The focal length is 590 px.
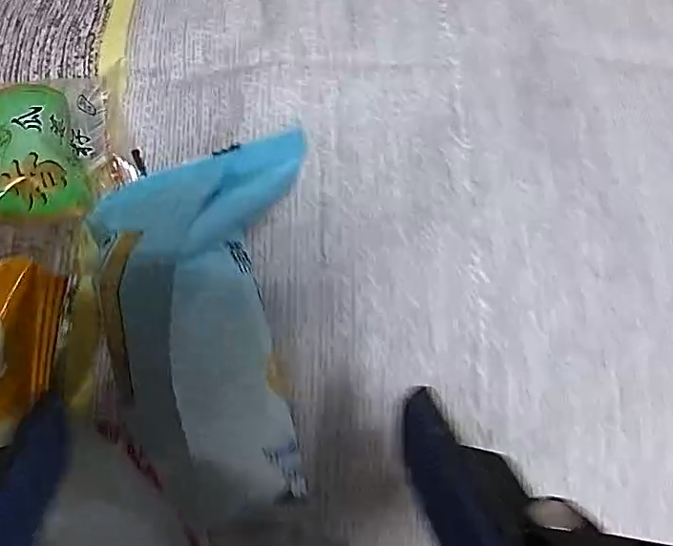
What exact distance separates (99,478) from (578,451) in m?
0.136

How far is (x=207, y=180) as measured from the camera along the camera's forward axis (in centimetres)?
13.1

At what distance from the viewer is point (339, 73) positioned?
0.647 ft

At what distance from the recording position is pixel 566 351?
0.172m

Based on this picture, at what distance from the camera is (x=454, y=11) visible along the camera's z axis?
0.205 m

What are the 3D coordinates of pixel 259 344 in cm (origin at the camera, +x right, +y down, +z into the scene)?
(-2.0, 1.8, 14.9)

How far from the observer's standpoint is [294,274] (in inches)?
6.97

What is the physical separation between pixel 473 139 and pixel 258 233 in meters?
0.078

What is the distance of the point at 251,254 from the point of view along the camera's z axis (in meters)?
0.178

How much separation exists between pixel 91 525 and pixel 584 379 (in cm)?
14.5

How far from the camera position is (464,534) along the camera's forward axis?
86 millimetres

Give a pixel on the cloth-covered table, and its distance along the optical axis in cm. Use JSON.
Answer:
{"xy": [433, 65], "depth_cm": 19.8}

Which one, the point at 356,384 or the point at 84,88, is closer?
the point at 356,384

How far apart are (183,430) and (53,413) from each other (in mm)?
36

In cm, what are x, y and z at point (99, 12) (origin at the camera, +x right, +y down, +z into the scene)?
(-9.3, -10.6, 20.7)

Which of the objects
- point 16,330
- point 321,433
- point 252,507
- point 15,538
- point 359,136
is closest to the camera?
point 15,538

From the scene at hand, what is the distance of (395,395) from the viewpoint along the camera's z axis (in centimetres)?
16.8

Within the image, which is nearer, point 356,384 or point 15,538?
point 15,538

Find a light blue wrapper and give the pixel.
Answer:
(214, 324)

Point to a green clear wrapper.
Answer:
(22, 169)
